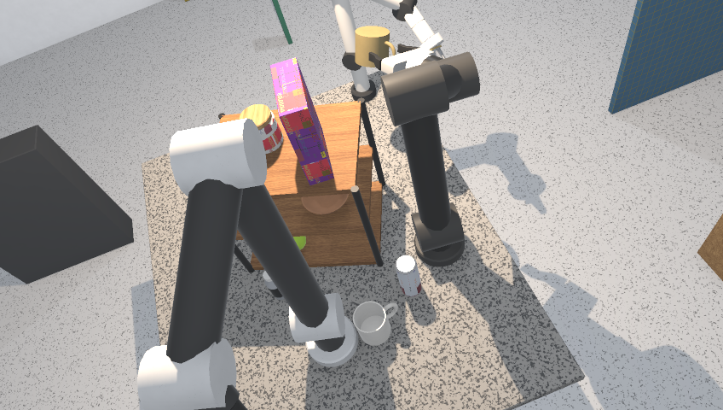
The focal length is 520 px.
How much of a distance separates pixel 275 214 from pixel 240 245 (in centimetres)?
72.3

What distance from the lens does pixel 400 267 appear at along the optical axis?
1.25 meters

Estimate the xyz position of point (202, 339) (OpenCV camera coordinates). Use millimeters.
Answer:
(-225, 190, 740)

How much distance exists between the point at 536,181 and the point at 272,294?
1.57 metres

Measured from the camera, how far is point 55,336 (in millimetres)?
2529

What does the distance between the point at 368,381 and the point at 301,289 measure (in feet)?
1.21

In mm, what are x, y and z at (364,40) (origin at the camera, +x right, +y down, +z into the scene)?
(8, -426, 1355)

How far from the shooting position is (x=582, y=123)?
2.65m

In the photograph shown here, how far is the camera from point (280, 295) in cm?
139.8

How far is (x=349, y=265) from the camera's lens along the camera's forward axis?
4.710 feet

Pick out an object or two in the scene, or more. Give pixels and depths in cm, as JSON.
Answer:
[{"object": "can", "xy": [408, 275], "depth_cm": 125.0}, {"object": "jar", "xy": [264, 125], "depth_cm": 118.7}, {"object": "mug", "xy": [372, 320], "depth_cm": 132.9}, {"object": "box", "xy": [301, 120], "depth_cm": 101.5}]

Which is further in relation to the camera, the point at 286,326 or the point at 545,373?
the point at 286,326

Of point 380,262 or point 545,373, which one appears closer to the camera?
point 545,373

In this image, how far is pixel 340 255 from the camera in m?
1.44

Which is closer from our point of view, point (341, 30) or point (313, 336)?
point (313, 336)

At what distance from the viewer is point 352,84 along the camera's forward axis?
185.6 cm

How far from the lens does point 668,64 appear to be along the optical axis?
248.9 cm

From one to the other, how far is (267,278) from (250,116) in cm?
41.4
